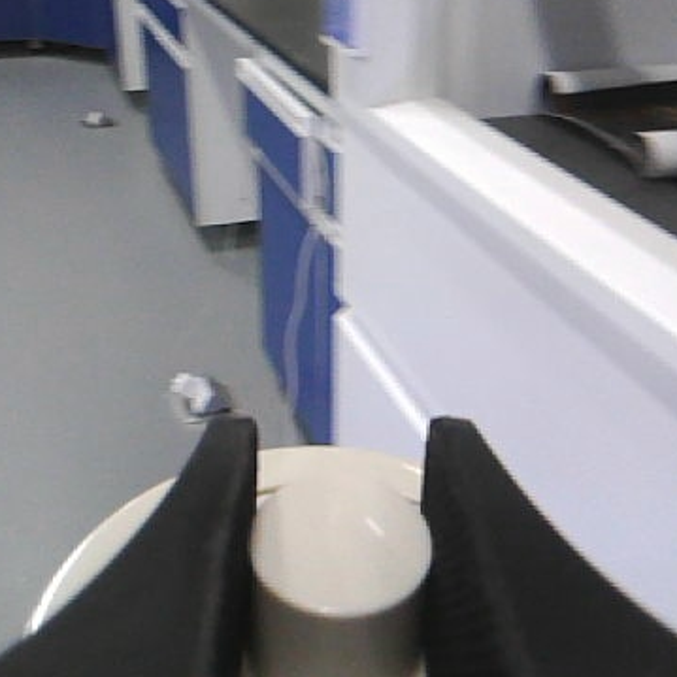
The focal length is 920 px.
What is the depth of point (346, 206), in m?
0.90
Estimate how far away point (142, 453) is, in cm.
169.8
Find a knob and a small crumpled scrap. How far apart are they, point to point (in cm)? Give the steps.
Knob: at (334, 593), depth: about 9.5 cm
Small crumpled scrap: at (197, 395), depth: about 181.4 cm
Difference across the image: about 37.4 cm
Depth difference = 181.4 - 9.5 = 171.9 cm
Total distance = sqrt(difference across the image^2 + depth difference^2) = sqrt(37.4^2 + 171.9^2) = 175.9 cm
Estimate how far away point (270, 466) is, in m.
0.11
